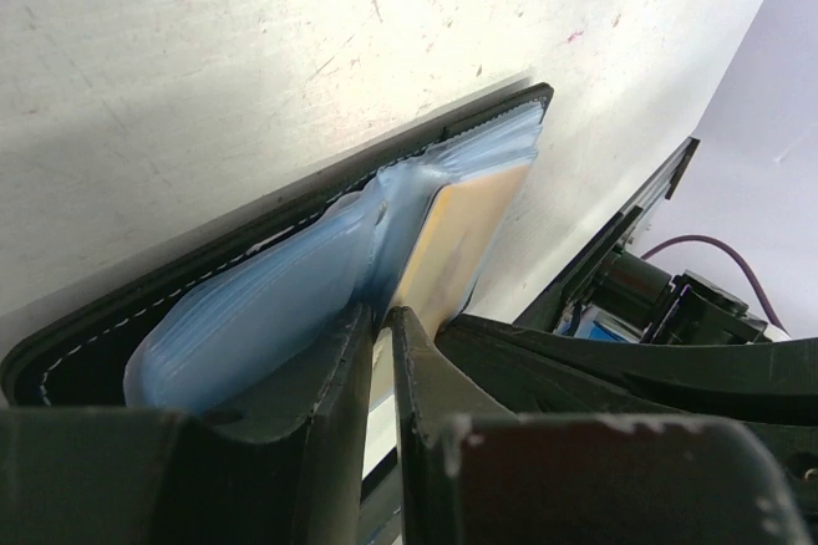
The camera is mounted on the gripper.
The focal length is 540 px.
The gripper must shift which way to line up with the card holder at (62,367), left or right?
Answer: For the card holder at (62,367), it's left.
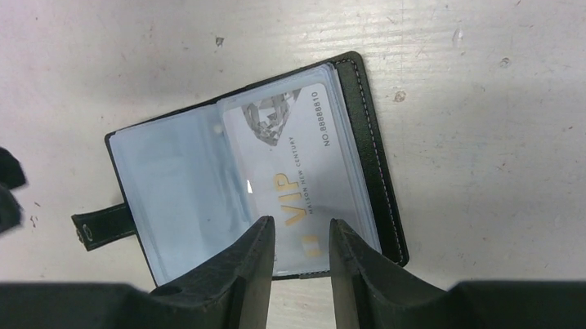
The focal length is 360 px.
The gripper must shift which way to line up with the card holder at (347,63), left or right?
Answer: For the card holder at (347,63), it's right.
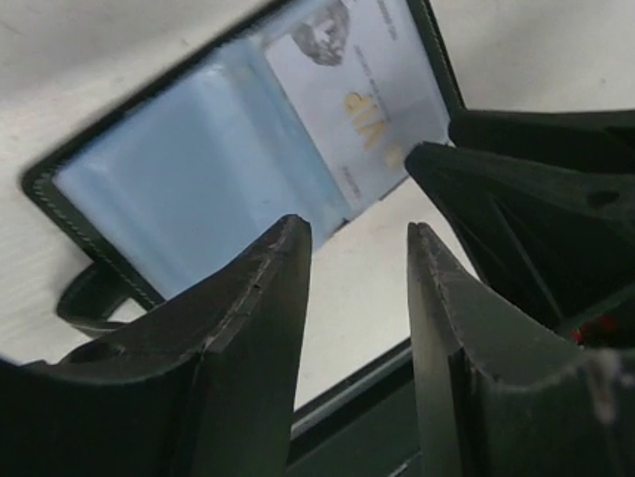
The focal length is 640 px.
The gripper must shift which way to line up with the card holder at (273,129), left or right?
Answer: For the card holder at (273,129), it's left.
